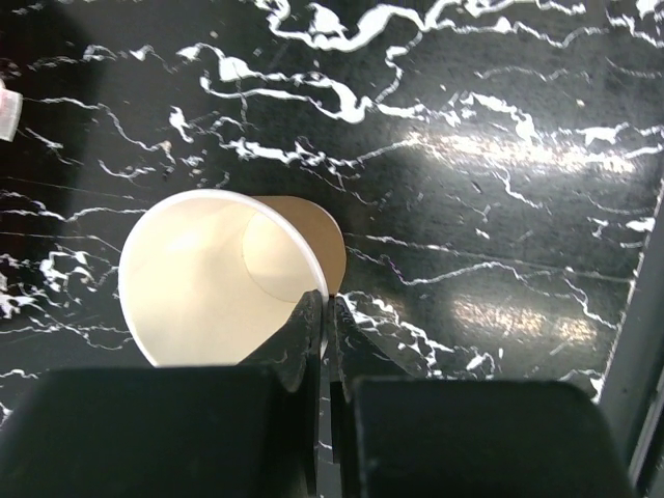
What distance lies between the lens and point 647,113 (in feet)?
0.706

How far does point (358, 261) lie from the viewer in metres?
0.257

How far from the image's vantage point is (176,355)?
16.9 cm

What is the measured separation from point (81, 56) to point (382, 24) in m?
0.193

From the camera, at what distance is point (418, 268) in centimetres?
25.2

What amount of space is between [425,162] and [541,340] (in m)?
0.132

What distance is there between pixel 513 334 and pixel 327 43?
0.209 meters

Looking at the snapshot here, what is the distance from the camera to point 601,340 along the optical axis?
24.4 centimetres

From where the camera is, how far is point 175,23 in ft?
0.804

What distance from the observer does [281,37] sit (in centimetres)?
23.7

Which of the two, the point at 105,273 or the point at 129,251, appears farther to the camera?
the point at 105,273

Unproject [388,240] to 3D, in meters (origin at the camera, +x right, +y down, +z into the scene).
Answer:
(0.034, -0.008, 0.252)

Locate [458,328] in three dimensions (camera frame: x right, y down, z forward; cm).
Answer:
(7.9, 4.8, 25.6)

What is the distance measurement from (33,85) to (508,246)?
32.6 cm

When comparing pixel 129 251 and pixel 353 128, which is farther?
pixel 353 128

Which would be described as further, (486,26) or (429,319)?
(429,319)

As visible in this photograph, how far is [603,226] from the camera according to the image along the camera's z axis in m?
0.230

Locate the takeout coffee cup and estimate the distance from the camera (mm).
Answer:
(208, 280), 199 mm
